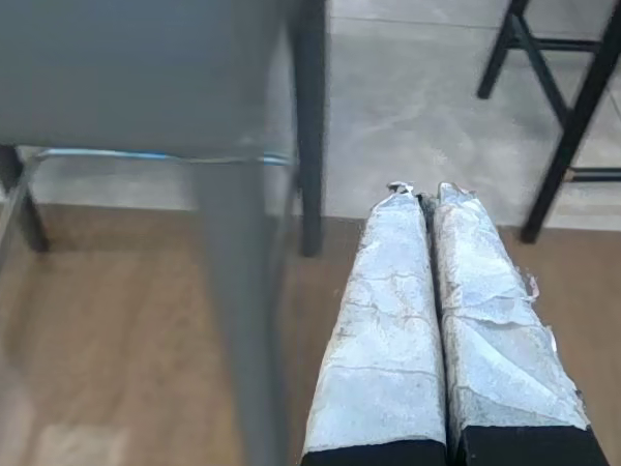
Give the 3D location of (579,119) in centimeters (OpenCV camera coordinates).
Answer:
(35.6, -15.0, 86.4)

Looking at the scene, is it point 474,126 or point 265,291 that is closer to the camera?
point 265,291

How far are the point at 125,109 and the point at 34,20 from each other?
0.163 ft

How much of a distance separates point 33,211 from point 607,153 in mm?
928

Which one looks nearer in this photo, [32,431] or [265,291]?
[265,291]

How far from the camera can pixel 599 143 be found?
1.175m

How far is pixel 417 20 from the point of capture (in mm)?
1447

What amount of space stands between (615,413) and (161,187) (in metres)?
0.730

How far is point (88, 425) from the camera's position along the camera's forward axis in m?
0.803

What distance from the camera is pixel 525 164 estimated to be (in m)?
1.128

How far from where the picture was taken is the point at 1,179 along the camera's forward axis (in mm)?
880

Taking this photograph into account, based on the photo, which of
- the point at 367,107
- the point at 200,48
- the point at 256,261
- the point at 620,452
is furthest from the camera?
the point at 367,107

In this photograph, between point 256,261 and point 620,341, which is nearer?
point 256,261

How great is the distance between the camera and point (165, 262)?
96.8cm

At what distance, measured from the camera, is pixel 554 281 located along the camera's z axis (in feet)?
3.129

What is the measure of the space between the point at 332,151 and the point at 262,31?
2.818 ft

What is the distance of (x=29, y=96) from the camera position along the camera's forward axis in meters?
0.302

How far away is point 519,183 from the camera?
3.592 ft

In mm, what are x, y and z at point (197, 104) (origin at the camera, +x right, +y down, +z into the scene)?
(-49, -56, 299)

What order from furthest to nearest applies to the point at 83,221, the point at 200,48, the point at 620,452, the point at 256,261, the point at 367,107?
the point at 367,107
the point at 83,221
the point at 620,452
the point at 256,261
the point at 200,48

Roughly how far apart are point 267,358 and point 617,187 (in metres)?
0.861

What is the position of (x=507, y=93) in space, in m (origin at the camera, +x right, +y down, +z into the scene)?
(0.380, -0.268, 1.269)

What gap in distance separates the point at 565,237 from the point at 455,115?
328mm
